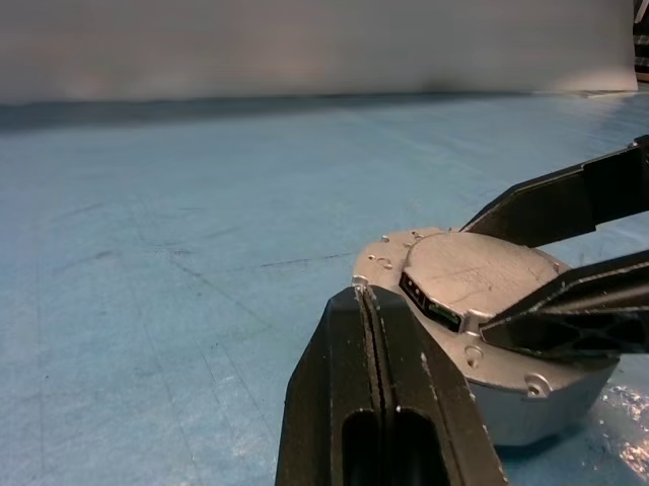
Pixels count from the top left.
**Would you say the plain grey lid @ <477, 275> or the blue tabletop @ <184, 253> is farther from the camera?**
the blue tabletop

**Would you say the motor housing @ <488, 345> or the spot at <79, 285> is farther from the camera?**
the spot at <79, 285>

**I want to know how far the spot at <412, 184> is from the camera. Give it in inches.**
around 12.7 in

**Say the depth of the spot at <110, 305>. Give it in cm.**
around 17.3 cm

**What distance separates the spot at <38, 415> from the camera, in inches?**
around 4.9 in

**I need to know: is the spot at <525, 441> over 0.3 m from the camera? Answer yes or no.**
no

